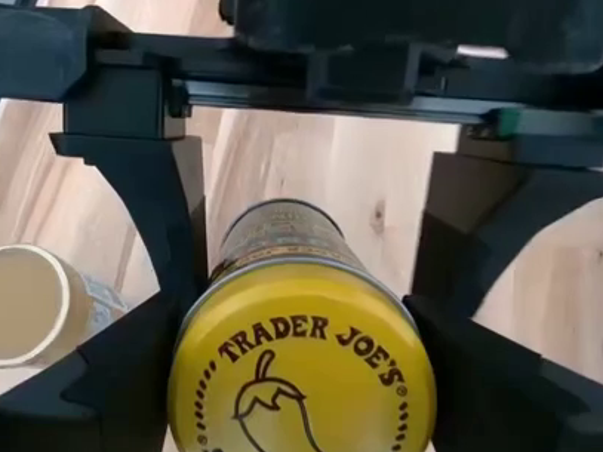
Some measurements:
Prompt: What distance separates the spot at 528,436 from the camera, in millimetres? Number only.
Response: 68

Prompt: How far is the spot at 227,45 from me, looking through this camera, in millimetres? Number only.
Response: 112

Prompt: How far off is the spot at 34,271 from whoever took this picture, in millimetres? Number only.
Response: 220

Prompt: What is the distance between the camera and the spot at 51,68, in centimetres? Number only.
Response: 9.6

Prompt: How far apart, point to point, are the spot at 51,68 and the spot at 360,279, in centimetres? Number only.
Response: 7.7

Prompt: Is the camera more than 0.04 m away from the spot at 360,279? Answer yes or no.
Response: Yes.

